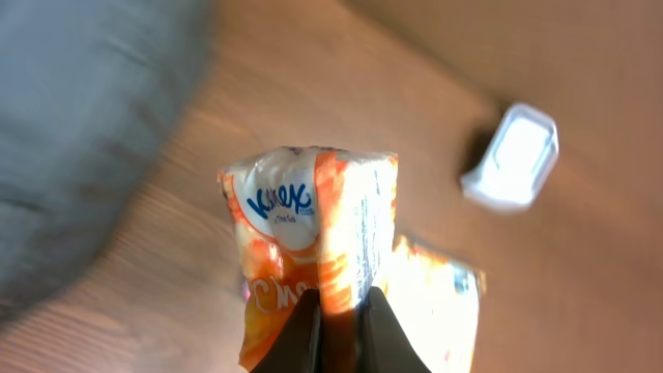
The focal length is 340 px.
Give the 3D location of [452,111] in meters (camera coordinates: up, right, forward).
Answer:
(0.125, 0.195, 0.550)

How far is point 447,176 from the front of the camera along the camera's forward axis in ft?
1.757

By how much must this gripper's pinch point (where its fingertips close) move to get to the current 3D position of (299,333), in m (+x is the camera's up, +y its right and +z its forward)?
(0.005, -0.006, -0.028)

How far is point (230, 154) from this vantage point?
456 mm

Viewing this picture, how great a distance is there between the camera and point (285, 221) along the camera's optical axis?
94mm

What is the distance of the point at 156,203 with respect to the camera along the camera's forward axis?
426 mm

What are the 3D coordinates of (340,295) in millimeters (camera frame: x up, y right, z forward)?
(-26, 2, 81)

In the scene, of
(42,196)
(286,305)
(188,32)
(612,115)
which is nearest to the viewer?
(286,305)

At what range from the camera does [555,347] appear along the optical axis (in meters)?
0.554

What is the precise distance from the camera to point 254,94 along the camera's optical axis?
1.548 ft

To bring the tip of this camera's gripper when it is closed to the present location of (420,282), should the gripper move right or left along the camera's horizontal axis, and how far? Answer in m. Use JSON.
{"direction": "right", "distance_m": 0.124}

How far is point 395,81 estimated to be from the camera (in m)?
0.530

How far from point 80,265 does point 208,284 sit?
0.481ft

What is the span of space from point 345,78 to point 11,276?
468 mm

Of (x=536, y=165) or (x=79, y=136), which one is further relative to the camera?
(x=536, y=165)

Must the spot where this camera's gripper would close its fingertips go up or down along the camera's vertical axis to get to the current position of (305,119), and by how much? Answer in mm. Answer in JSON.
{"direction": "up", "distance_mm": 132}

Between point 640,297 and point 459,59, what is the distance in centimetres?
55.1

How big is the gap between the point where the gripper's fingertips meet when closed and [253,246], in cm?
3.1

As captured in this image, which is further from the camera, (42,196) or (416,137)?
(416,137)

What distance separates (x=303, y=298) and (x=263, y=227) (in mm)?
28

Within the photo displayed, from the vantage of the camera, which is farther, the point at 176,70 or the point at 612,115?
the point at 612,115

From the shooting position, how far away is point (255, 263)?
0.109 m

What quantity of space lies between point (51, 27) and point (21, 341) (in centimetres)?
36.5

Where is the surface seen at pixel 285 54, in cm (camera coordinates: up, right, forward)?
(19.5, -7.0, 48.9)

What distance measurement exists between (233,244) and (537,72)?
19.07 inches

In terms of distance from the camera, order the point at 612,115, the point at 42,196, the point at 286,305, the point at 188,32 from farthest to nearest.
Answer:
the point at 612,115, the point at 188,32, the point at 42,196, the point at 286,305

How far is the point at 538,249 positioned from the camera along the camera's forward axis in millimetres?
565
